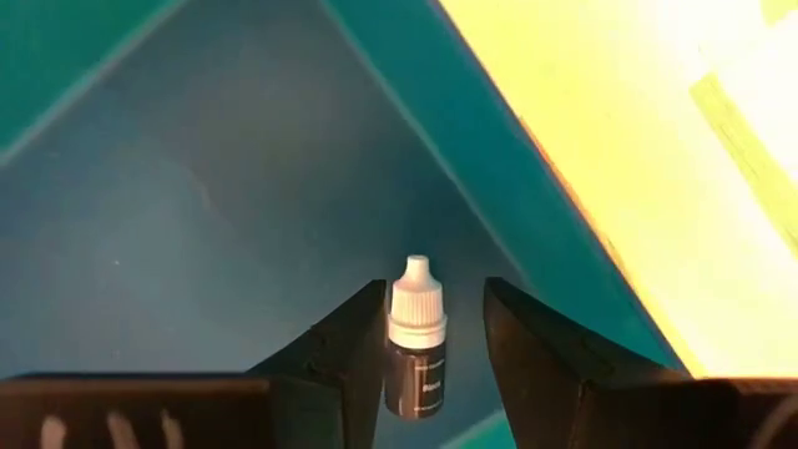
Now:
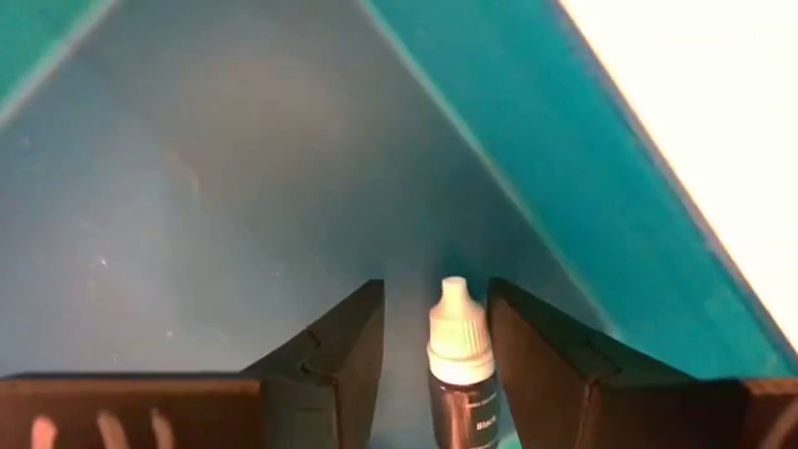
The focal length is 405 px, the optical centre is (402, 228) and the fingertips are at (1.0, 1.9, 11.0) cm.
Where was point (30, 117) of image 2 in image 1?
[56, 136]
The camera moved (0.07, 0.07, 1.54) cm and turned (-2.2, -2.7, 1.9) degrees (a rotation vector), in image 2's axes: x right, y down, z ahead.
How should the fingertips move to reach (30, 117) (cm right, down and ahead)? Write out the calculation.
Match in image 1: (56, 136)
Lens distortion: small
Corrected for the turn = (56, 136) rotated by (2.2, 2.7, -1.9) degrees = (82, 134)
Parallax in x = 82 - 30 = 52 px
Pixels from centre = 82 - 402 = -320 px
Depth = (focal length * move right - pixels from centre * move ahead) / parallax = (405 * 0.07 - (-320) * 1.54) / 52 = (28.35 - (-492.8)) / 52 = 521.15 / 52 = 10.0 cm
Right of the camera = (x - centre x) * depth / focal length = (30 - 402) * 10.0 / 405 = -9.2 cm
Down from the camera = (y - centre y) * depth / focal length = (117 - 228) * 10.0 / 405 = -2.7 cm
From the fingertips = (right, down, depth) - fingertips = (-9.2, -2.7, 10.0) - (1.0, 1.9, 11.0) = (-10.2, -4.6, -1.0) cm
Between the fingers? no
